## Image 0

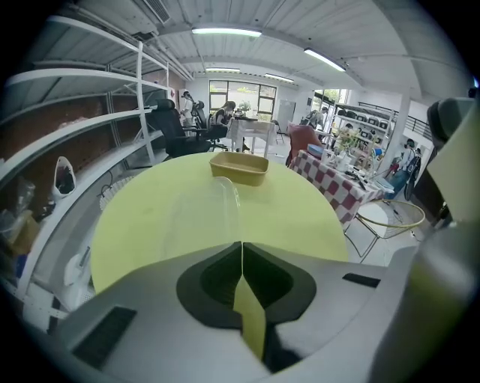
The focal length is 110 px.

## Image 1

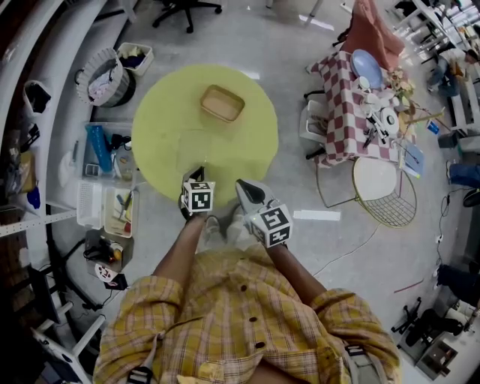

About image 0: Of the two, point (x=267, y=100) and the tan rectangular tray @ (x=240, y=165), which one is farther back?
Point (x=267, y=100).

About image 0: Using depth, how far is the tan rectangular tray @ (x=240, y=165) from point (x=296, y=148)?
1.17 meters.

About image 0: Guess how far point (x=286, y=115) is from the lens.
5.05 meters.

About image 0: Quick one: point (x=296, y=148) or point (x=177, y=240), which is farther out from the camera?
Point (x=296, y=148).

